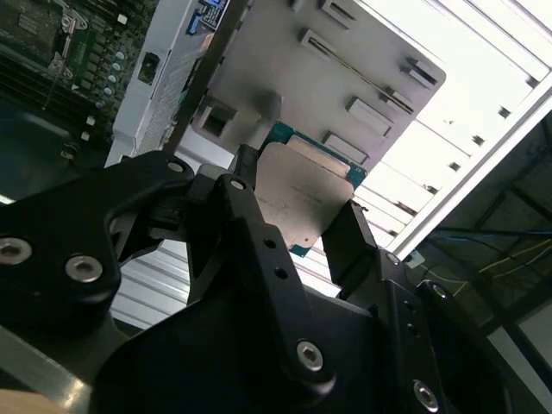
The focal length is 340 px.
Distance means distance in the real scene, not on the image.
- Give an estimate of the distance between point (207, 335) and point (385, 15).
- ~37.9 cm
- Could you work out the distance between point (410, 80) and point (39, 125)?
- About 42.0 cm, straight-line.
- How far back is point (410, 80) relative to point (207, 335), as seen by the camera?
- By about 30.6 cm.
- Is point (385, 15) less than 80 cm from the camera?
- yes
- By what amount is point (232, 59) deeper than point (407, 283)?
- 25.6 cm.
